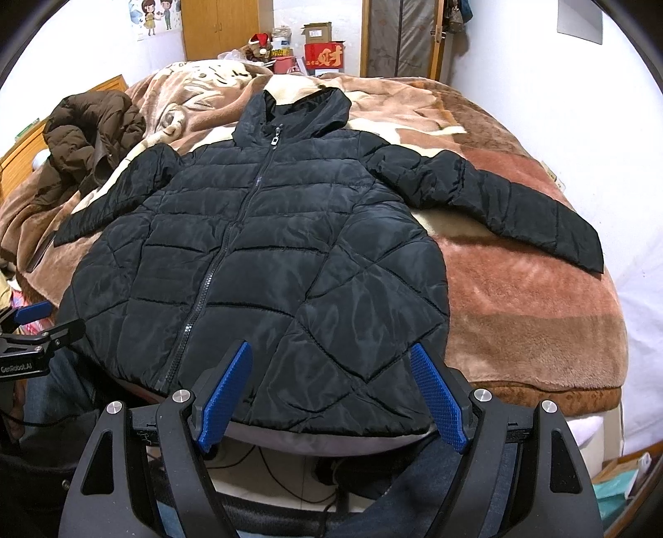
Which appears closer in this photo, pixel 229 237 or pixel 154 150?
pixel 229 237

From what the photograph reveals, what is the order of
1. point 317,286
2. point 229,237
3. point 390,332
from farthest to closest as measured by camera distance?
point 229,237 > point 317,286 > point 390,332

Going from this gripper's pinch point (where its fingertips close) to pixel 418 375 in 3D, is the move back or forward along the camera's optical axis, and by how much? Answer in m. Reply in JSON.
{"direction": "back", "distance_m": 0.025}

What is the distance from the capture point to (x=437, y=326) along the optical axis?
0.661 feet

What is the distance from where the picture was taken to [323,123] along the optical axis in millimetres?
458

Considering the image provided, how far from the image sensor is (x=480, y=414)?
6.3 cm

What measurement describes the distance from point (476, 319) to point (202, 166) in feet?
1.755

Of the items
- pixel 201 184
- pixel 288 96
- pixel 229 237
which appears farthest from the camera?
pixel 288 96

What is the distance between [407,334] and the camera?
20.2 centimetres

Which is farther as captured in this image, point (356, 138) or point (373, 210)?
point (356, 138)

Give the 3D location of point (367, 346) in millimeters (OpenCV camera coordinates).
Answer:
(31, 55, 204)

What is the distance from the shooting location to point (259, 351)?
0.689ft

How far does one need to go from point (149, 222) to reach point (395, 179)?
1.313ft

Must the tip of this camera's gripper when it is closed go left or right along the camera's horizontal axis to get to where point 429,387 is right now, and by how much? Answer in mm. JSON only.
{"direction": "right", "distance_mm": 39}

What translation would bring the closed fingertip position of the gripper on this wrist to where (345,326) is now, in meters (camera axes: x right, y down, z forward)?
(0.012, 0.004, 0.088)

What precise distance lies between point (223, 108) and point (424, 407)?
0.921m

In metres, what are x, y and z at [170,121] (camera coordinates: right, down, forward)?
(-0.544, -0.540, 0.623)

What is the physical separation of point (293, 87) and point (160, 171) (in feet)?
1.757

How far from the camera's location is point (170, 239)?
1.011ft

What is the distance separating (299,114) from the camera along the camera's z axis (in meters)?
0.504

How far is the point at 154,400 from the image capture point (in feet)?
0.645

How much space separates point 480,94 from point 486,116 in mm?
1550

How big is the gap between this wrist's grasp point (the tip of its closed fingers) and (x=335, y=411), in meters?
0.082

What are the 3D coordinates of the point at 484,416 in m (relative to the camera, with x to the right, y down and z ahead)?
(0.048, 0.043, 0.060)

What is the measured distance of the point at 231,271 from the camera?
0.884 ft

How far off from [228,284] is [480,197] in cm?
36.0

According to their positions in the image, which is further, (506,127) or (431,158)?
(506,127)
